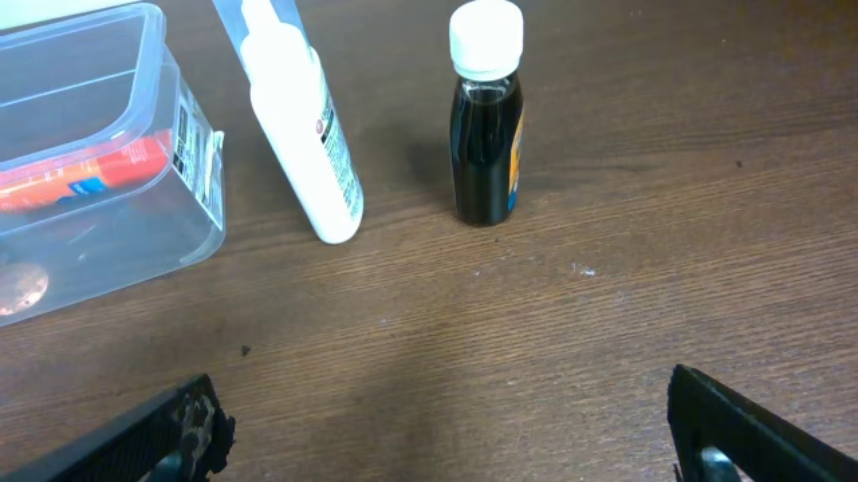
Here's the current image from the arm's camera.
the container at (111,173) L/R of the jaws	Left.
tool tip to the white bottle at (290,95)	141 millimetres.
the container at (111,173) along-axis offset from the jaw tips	114 millimetres.
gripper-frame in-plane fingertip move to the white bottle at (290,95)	Left by 58 millimetres and up by 50 millimetres.
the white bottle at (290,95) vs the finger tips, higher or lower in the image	Higher.
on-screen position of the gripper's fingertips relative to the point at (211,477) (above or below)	Above.
